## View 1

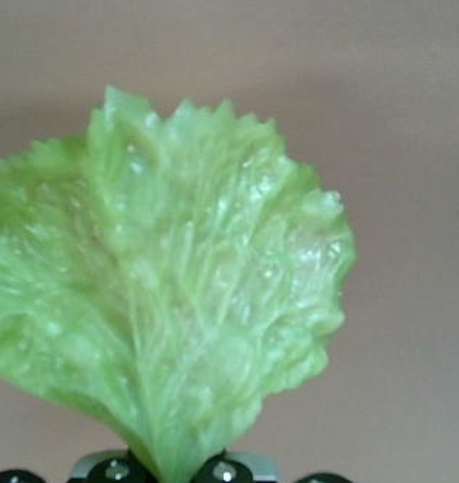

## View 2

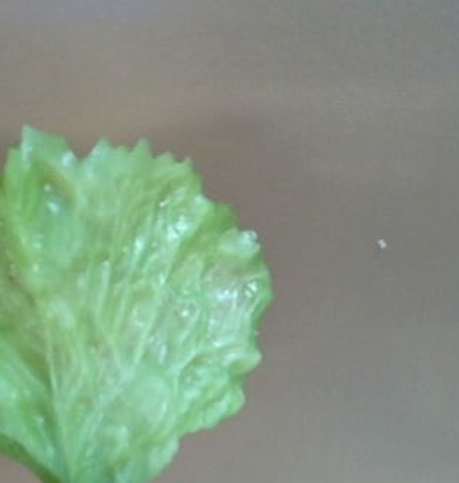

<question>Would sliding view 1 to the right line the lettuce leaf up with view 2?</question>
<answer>no</answer>
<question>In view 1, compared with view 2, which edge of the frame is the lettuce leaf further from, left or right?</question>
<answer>left</answer>
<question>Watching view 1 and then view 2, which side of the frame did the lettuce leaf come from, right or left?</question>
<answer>right</answer>
